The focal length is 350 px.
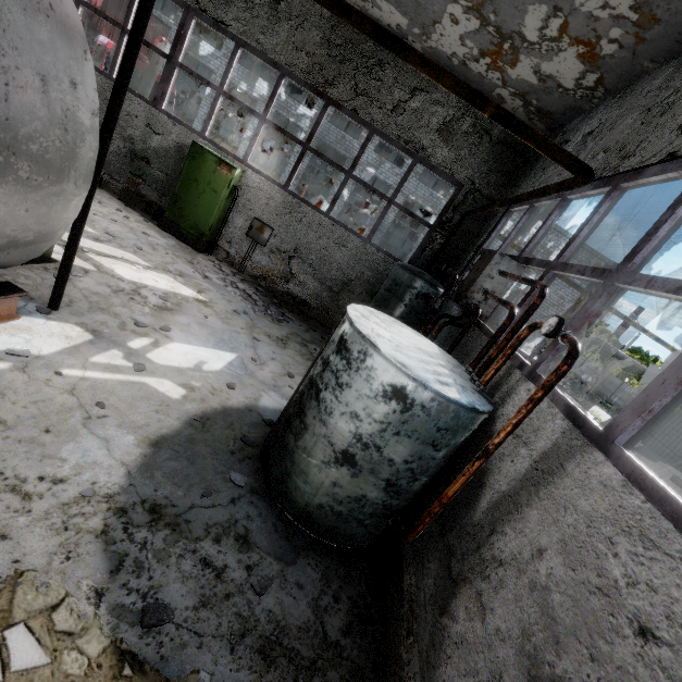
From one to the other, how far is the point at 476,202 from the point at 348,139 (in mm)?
25349

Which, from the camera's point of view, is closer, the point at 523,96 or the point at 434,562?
the point at 434,562

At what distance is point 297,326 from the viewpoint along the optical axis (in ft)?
29.3

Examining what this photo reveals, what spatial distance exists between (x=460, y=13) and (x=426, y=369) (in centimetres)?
683

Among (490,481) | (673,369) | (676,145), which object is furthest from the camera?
(676,145)

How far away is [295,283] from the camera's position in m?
10.1

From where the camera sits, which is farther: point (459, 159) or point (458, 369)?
point (459, 159)

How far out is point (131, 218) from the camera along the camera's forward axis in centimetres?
914

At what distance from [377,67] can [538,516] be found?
386 inches

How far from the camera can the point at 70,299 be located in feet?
16.4

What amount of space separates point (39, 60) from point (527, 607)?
534cm

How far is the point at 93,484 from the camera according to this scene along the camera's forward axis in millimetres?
3032

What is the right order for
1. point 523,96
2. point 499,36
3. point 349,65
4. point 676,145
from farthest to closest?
1. point 349,65
2. point 523,96
3. point 499,36
4. point 676,145

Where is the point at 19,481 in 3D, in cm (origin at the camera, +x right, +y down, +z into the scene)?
(-254, 111, 276)

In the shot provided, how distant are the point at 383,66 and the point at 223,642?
10.7 m

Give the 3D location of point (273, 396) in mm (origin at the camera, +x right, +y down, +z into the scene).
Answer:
(-1098, 905, 5677)

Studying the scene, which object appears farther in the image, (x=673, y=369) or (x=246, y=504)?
(x=246, y=504)

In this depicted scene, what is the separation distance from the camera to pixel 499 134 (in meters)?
8.45

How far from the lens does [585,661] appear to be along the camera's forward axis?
1.75 metres

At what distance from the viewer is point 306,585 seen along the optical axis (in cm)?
328

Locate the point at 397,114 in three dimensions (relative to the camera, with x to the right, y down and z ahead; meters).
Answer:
(1.40, -5.58, 8.61)

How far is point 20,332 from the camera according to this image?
4.02 meters

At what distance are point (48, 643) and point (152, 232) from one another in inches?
354
